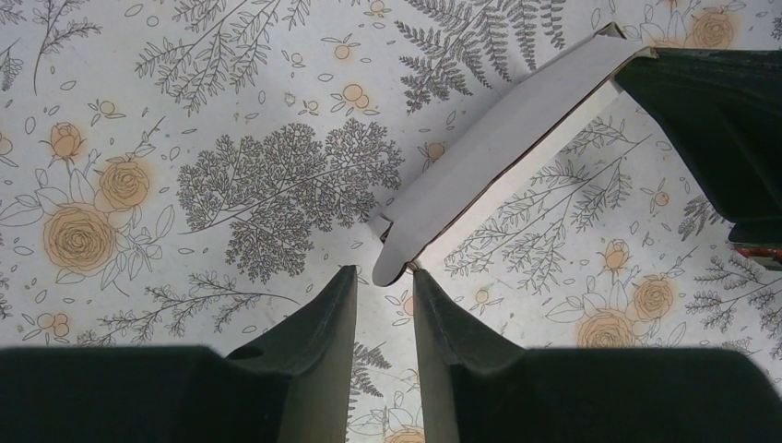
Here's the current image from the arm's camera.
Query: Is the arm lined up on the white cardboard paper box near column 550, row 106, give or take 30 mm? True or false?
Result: false
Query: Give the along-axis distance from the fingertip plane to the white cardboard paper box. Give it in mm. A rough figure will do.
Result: 53 mm
